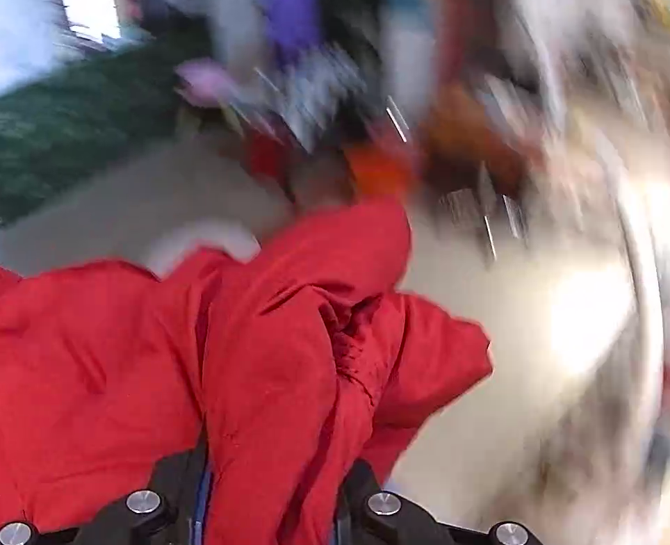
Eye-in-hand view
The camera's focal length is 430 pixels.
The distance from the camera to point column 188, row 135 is 2.50 metres.
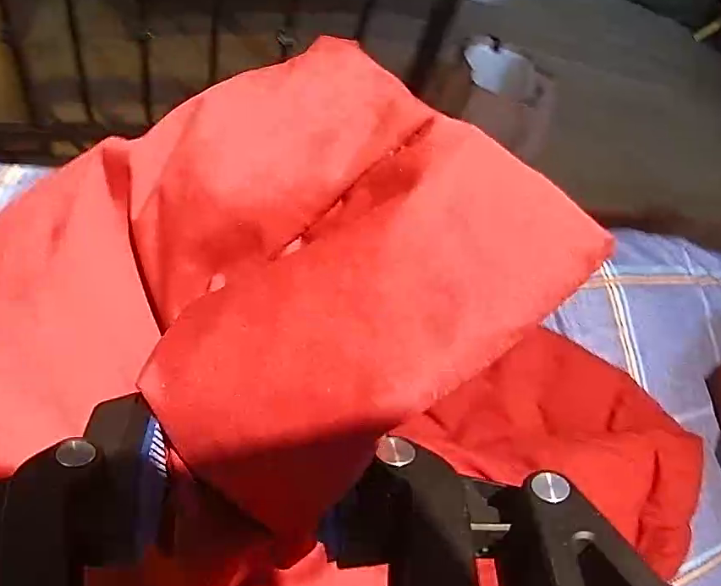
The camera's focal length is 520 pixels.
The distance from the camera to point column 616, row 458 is 0.31 metres.
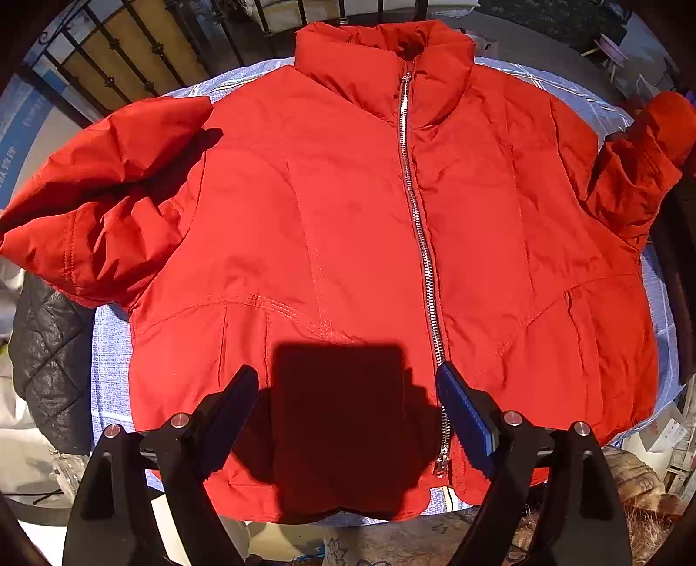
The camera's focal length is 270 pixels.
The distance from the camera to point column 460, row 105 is 0.23 metres.
